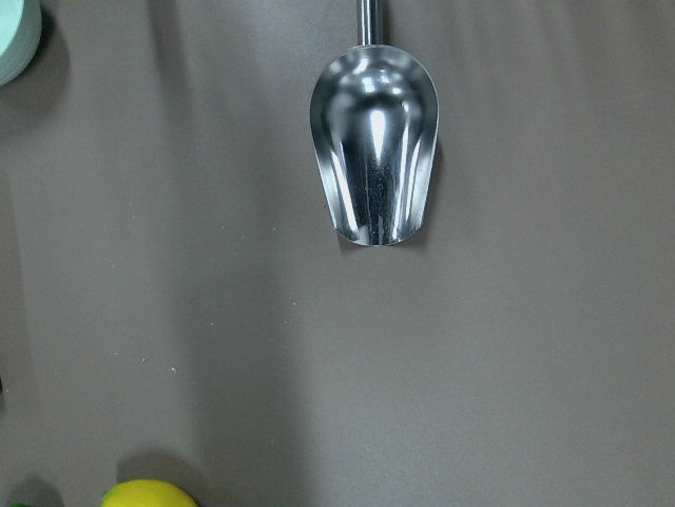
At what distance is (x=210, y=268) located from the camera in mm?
405

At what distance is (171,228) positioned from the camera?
0.410m

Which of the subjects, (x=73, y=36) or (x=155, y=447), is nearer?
(x=155, y=447)

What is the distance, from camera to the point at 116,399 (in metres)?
0.405

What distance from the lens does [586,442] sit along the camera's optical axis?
1.227 ft

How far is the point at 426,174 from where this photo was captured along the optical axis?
1.211 feet

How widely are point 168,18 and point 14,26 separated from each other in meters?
0.117

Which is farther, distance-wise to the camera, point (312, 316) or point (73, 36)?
point (73, 36)

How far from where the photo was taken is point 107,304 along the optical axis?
41.1 cm

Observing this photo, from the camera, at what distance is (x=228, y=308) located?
0.402m

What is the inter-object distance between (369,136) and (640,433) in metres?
0.307

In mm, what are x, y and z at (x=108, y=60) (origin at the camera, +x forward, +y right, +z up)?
(422, -200, 166)

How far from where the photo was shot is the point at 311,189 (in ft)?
1.320

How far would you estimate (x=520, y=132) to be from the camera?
391 millimetres

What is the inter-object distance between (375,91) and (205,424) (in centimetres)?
29.6

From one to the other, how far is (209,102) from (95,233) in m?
0.147

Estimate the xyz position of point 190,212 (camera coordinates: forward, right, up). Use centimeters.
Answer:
(40.9, -12.5, 3.3)

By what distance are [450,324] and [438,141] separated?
0.149 metres

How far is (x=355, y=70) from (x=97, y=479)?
38.8 cm

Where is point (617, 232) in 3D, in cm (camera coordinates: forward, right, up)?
(38.1, 21.8, 1.5)
